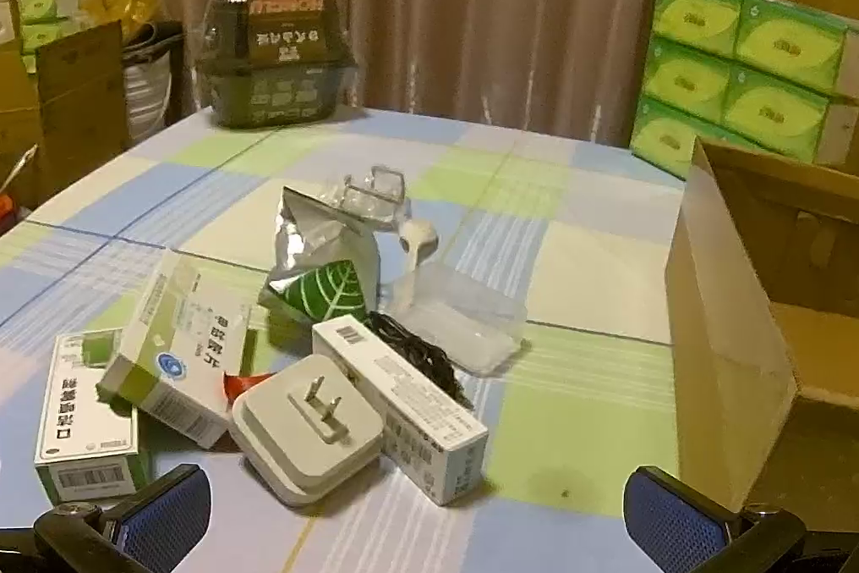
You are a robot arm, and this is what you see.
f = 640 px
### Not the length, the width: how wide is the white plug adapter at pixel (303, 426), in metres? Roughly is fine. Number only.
0.06

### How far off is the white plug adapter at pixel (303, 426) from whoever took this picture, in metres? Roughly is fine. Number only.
0.30

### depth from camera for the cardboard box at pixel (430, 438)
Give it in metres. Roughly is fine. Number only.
0.29

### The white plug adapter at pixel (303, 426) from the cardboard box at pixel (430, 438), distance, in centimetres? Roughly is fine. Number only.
6

